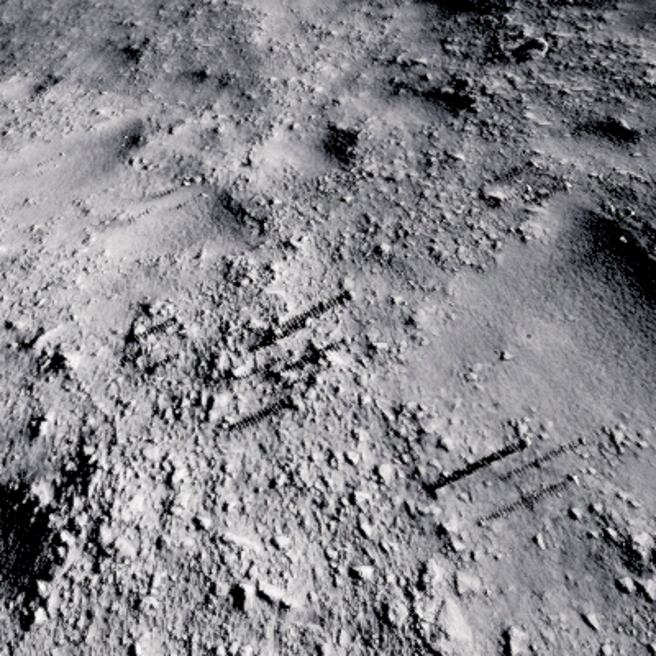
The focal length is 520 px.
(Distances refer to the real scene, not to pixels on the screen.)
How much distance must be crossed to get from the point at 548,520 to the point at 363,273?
162cm

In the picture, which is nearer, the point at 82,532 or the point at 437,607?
the point at 437,607

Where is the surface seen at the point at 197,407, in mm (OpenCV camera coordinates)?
(-606, 355, 2531)

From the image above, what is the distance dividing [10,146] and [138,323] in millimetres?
3080

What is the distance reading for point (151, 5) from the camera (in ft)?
22.6

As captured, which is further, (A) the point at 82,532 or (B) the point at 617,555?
(A) the point at 82,532

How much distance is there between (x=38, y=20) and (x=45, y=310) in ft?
22.3

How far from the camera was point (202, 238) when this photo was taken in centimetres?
343

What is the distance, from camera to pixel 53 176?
422 centimetres

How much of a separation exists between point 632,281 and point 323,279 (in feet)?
5.46

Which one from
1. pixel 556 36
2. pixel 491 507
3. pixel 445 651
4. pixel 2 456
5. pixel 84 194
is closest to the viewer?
pixel 445 651

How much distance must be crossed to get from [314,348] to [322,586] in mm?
1113

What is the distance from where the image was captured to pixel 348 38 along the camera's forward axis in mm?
5447

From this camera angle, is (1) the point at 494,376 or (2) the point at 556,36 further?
(2) the point at 556,36

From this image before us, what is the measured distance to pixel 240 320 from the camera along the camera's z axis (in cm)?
290

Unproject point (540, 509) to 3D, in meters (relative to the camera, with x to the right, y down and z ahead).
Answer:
(0.81, 0.68, 2.07)

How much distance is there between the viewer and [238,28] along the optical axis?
19.4ft

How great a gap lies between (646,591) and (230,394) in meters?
1.79

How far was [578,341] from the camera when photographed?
250cm

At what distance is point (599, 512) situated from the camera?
6.61 feet

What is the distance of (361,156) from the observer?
3963 millimetres

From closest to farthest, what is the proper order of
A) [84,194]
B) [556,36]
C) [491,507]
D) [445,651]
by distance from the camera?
[445,651]
[491,507]
[84,194]
[556,36]

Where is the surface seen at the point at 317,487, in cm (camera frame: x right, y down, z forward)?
(-4, 64, 224)
